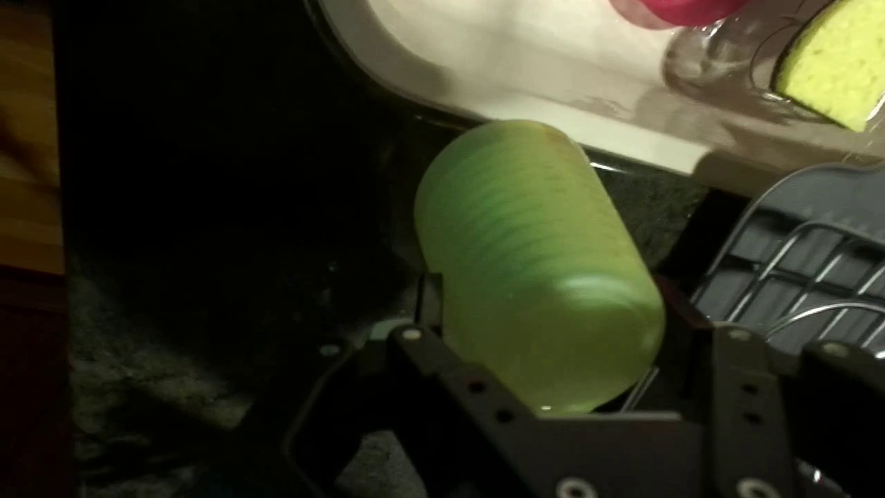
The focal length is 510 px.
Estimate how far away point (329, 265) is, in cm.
28.0
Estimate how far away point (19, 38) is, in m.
0.99
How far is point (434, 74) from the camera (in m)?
0.27
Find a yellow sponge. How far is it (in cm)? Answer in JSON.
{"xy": [831, 75], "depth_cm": 31.1}
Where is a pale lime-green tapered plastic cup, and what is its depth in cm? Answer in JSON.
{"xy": [554, 306], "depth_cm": 13.0}
